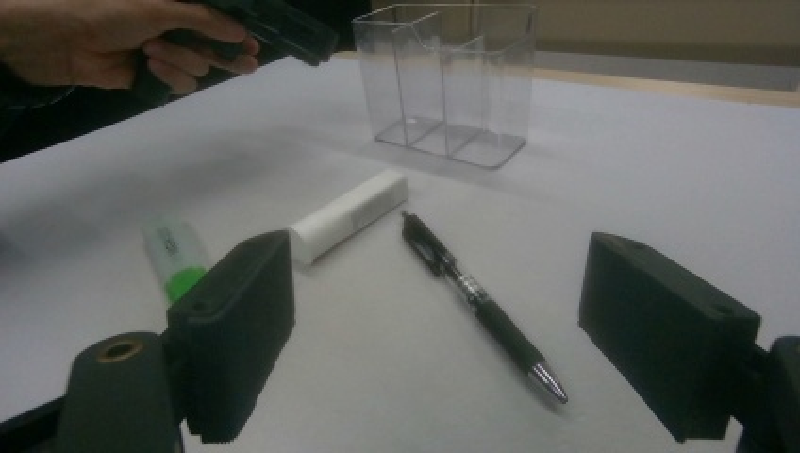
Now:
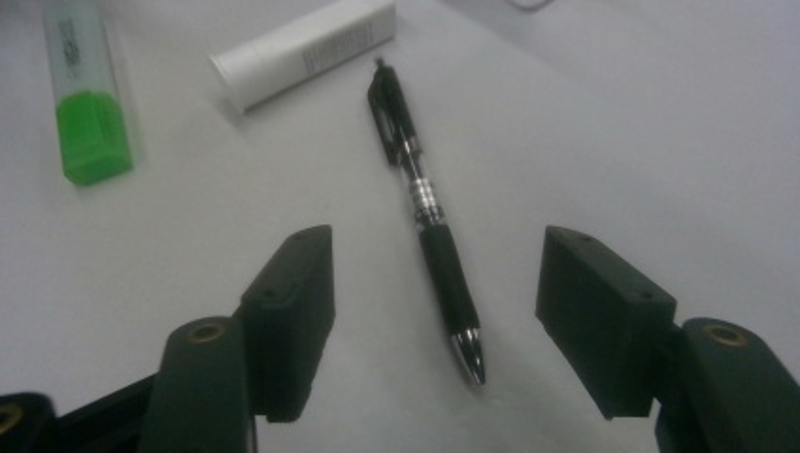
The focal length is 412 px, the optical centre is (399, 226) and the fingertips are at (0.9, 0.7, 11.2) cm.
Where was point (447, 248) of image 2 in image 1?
[501, 313]
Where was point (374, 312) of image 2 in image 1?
[457, 377]
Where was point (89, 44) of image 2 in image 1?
[183, 239]
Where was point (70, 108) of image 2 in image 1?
[178, 280]
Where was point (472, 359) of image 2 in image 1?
[550, 384]
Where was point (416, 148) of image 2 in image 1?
[451, 258]
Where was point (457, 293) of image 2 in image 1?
[519, 342]
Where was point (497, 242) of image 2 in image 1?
[533, 308]
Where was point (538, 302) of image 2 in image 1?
[582, 313]
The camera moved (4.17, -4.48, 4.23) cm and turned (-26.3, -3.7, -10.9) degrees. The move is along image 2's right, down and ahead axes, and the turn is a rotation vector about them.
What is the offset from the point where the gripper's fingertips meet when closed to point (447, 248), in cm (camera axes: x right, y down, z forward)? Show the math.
In image 1: (501, 313)
Lens distortion: small
Corrected for the turn = (501, 313) rotated by (26.3, 3.7, 10.9) degrees = (530, 142)
Parallax in y = 142 - 248 = -106 px
Pixels from centre = 142 - 226 = -84 px
Depth = (focal length · move down - pixels from centre · move ahead) / parallax = (412 · (-4.48) - (-84) · 4.23) / (-106) = (-1845.76 - (-355.32)) / (-106) = -1490.44 / (-106) = 14.1 cm
Right of the camera = (x - centre x) · depth / focal length = (447 - 399) · 14.1 / 412 = 1.6 cm
Down from the camera = (y - centre y) · depth / focal length = (248 - 226) · 14.1 / 412 = 0.8 cm
Offset = (right, down, depth) - fingertips = (1.6, 0.8, 14.1) - (0.9, 0.7, 11.2) = (0.7, 0.1, 2.9) cm
Between the fingers? no
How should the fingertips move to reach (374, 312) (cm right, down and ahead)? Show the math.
In image 1: (457, 377)
Lens distortion: small
Corrected for the turn = (457, 377) rotated by (26.3, 3.7, 10.9) degrees = (470, 193)
Parallax in y = 193 - 312 = -119 px
Pixels from centre = 193 - 226 = -33 px
Depth = (focal length · move down - pixels from centre · move ahead) / parallax = (412 · (-4.48) - (-33) · 4.23) / (-119) = (-1845.76 - (-139.59)) / (-119) = -1706.17 / (-119) = 14.3 cm
Right of the camera = (x - centre x) · depth / focal length = (374 - 399) · 14.3 / 412 = -0.9 cm
Down from the camera = (y - centre y) · depth / focal length = (312 - 226) · 14.3 / 412 = 3.0 cm
Offset = (right, down, depth) - fingertips = (-0.9, 3.0, 14.3) - (0.9, 0.7, 11.2) = (-1.8, 2.3, 3.1) cm
Between the fingers? no
